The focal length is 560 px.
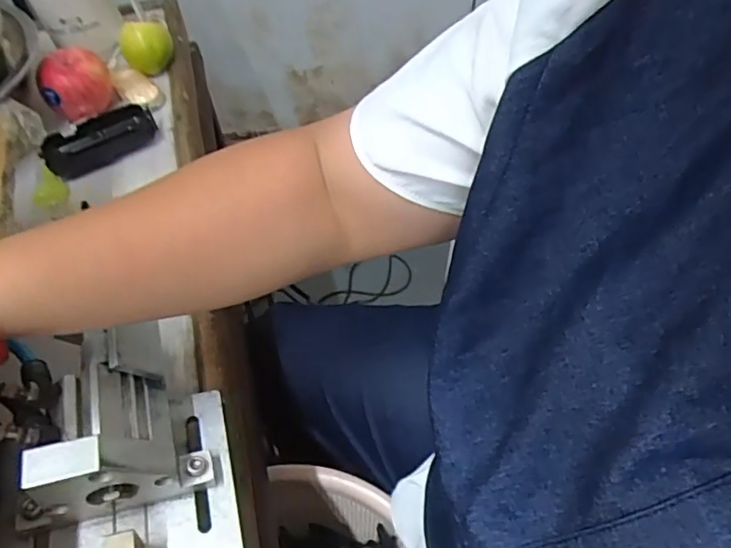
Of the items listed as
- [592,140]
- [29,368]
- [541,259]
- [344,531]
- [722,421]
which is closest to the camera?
[722,421]

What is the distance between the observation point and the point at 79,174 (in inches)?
22.22

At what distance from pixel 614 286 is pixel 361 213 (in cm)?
16.2

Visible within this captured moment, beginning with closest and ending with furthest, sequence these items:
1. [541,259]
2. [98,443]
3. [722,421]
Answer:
[722,421], [541,259], [98,443]

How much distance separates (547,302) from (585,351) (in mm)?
30

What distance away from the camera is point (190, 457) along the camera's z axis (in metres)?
0.348

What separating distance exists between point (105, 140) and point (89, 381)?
13.92 inches

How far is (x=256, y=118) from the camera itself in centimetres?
149.1

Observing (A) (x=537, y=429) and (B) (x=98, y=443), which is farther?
(B) (x=98, y=443)

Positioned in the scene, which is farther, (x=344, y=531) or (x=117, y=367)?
(x=344, y=531)

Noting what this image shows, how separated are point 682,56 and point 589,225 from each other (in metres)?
0.065

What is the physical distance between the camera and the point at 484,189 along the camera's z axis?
0.767 feet

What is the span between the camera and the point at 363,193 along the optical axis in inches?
12.56

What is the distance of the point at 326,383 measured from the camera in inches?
22.45

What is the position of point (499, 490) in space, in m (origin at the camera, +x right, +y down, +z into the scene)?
(0.057, 0.092, 0.238)

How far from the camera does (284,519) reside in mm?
609

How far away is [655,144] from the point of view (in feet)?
0.650

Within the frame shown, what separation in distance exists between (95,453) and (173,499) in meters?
0.074

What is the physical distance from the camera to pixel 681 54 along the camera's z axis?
0.614ft

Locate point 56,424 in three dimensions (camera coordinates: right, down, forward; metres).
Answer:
(-0.174, 0.085, 0.316)

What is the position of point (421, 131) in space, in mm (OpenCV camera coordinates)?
(27, -68, 270)

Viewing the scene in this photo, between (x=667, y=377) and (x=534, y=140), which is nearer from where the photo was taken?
(x=667, y=377)

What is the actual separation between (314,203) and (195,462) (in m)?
0.174
